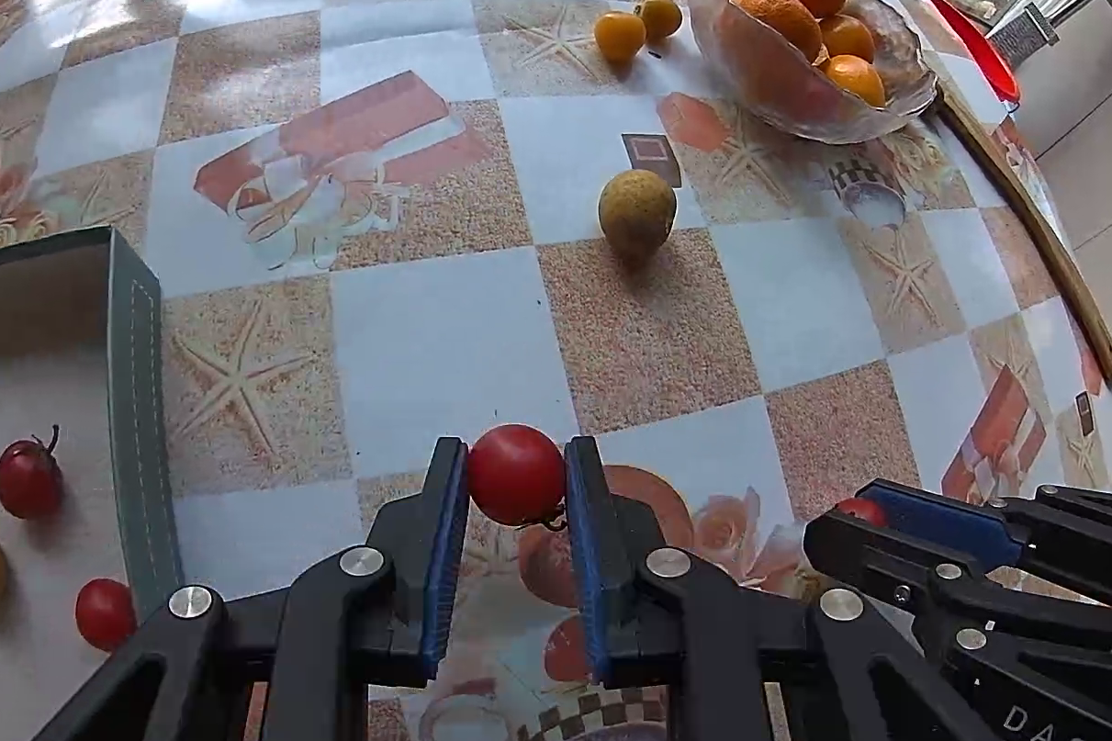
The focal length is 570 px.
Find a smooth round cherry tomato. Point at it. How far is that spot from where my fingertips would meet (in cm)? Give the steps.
Where the fingertips would meet: pixel (516, 455), depth ≈ 13.1 cm
Smooth round cherry tomato: pixel (519, 482), depth ≈ 11.2 cm
Forward = object depth - fingertip depth = 11.2 - 13.1 = -1.9 cm
Right of the fingertips ≈ 0.1 cm
Down from the fingertips ≈ 0.1 cm
Straight-line distance = sqrt(forward^2 + right^2 + down^2) = sqrt((-1.9)^2 + 0.1^2 + 0.1^2) = 1.9 cm
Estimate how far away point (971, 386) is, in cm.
19.5
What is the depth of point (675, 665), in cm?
6.5
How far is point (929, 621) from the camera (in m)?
0.083
